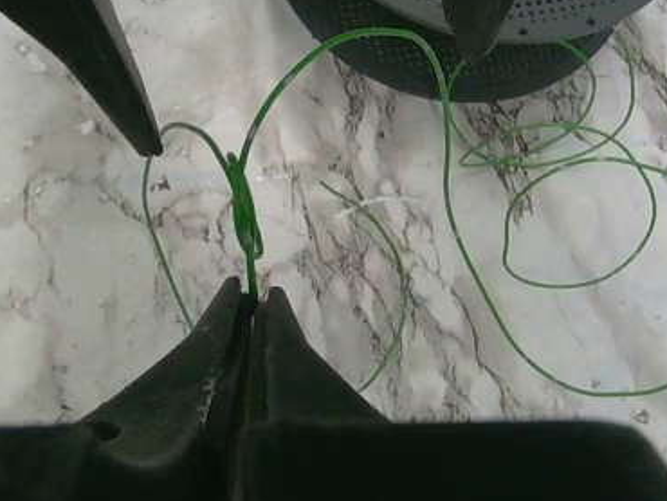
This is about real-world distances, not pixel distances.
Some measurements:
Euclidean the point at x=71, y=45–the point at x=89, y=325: 8.8 in
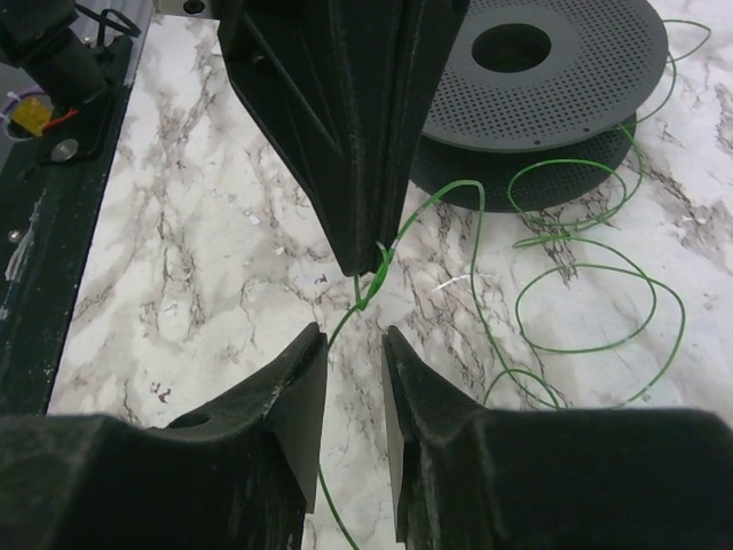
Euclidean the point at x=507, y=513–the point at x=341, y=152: 4.2 in
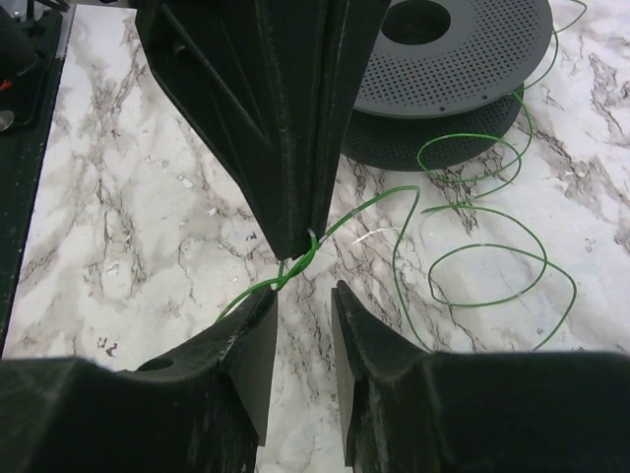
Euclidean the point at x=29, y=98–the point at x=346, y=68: 18.6 in
